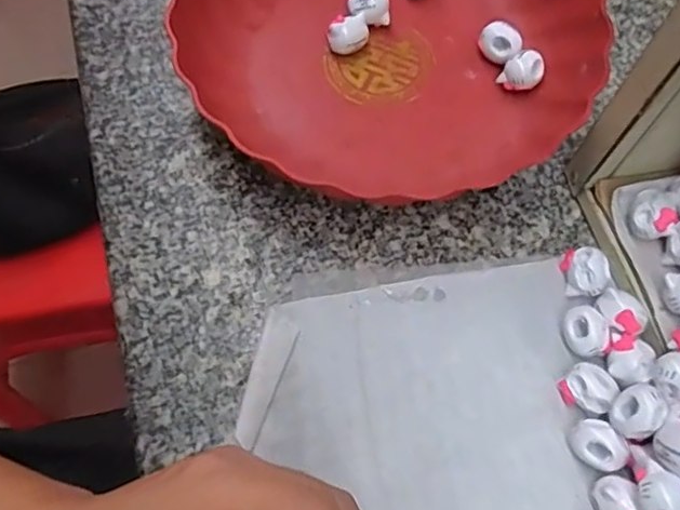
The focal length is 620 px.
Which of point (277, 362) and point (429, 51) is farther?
point (429, 51)

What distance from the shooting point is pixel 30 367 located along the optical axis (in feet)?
3.550

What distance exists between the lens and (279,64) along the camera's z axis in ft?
1.290

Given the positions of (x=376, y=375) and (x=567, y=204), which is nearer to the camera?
(x=376, y=375)

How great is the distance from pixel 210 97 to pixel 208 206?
0.216 ft

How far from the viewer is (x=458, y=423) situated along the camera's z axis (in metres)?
0.298

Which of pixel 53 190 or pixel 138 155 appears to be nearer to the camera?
pixel 138 155

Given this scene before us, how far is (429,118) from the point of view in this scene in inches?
14.91

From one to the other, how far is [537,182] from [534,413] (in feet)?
0.448

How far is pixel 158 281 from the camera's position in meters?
0.331

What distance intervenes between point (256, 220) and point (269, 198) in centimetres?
1.6

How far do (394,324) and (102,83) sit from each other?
0.238m

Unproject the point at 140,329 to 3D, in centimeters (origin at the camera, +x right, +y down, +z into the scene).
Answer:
(-10.3, 3.8, 31.9)

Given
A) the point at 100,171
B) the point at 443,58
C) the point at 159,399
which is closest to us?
the point at 159,399

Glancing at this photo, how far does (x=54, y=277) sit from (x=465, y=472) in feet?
1.556

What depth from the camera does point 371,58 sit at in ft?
1.299

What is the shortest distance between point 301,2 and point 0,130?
350 millimetres

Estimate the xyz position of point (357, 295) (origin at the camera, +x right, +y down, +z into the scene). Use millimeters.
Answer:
(9, 21, 323)

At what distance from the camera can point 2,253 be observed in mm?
627

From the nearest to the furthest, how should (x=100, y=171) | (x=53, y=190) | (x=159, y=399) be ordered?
1. (x=159, y=399)
2. (x=100, y=171)
3. (x=53, y=190)

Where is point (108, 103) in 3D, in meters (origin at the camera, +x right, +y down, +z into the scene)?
(-0.142, -0.093, 0.381)

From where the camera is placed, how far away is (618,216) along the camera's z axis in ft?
1.097

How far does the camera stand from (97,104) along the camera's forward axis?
0.380 meters
